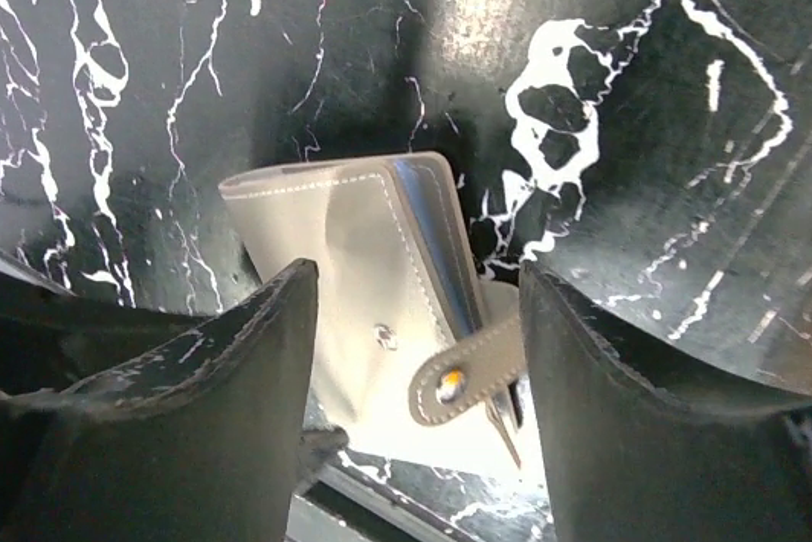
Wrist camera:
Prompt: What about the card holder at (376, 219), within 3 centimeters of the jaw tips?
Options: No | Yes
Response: Yes

